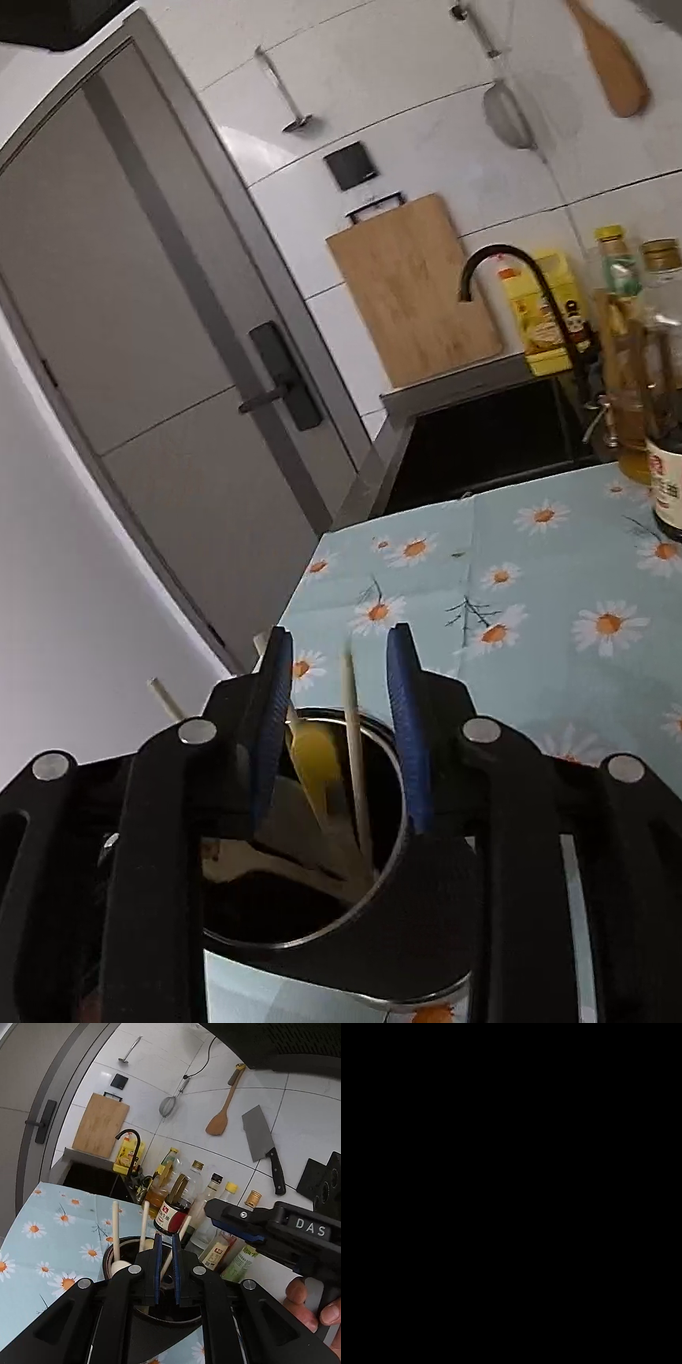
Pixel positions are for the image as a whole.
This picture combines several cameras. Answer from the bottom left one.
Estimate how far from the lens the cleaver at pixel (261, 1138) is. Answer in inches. 15.3 inches
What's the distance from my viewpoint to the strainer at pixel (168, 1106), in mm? 863 millimetres
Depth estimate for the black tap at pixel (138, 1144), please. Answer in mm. 879 millimetres
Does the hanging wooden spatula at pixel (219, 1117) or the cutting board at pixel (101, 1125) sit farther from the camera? The cutting board
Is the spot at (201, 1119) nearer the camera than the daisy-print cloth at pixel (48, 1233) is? No
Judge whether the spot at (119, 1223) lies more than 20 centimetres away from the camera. Yes
